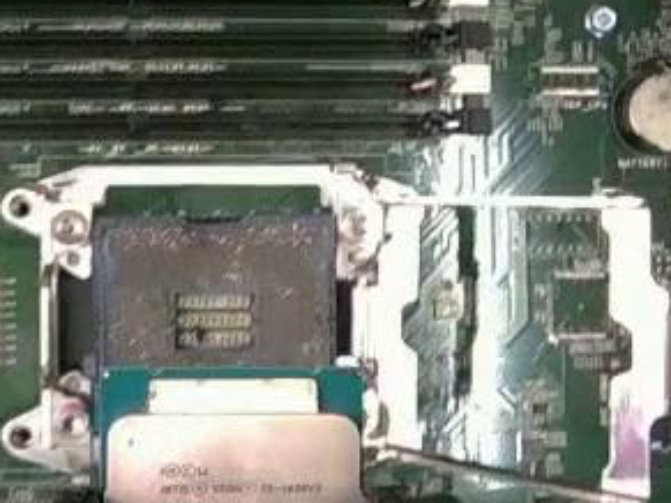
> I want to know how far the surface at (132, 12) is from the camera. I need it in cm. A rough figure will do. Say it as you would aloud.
Twenty-two centimetres
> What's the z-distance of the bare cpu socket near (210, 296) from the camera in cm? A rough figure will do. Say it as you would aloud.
Twenty-two centimetres
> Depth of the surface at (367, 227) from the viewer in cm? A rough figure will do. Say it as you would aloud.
Twenty-three centimetres
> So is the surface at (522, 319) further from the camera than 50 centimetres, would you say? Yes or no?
No
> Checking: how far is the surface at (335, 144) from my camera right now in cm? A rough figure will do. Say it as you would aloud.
Twenty-three centimetres
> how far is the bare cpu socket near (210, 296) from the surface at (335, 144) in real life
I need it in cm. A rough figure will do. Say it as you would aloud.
Five centimetres
